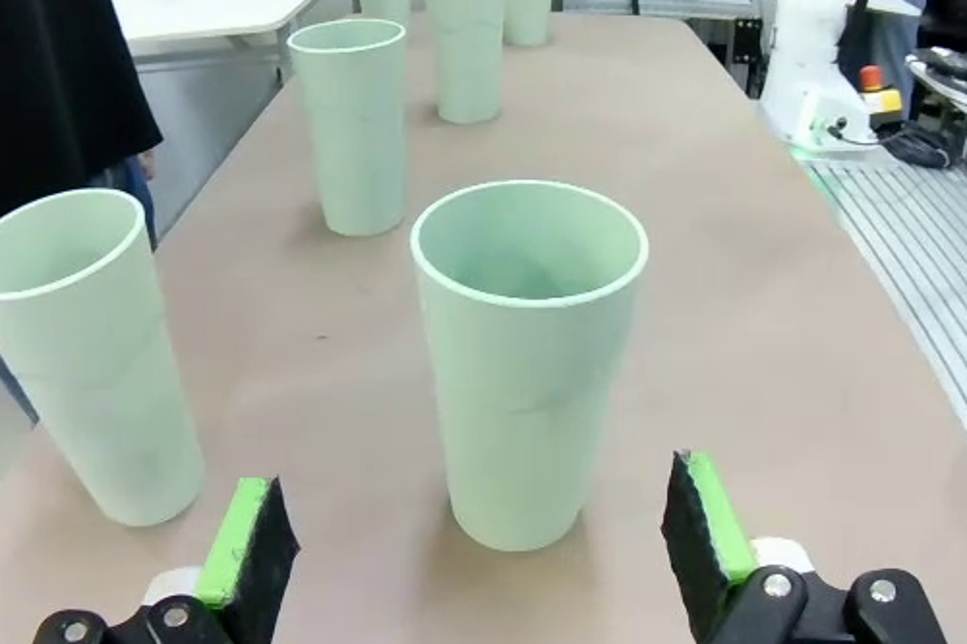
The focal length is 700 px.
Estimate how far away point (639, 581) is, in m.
0.304
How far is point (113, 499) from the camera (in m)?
0.322
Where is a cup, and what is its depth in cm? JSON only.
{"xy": [528, 265], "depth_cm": 30.6}
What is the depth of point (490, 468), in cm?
28.4
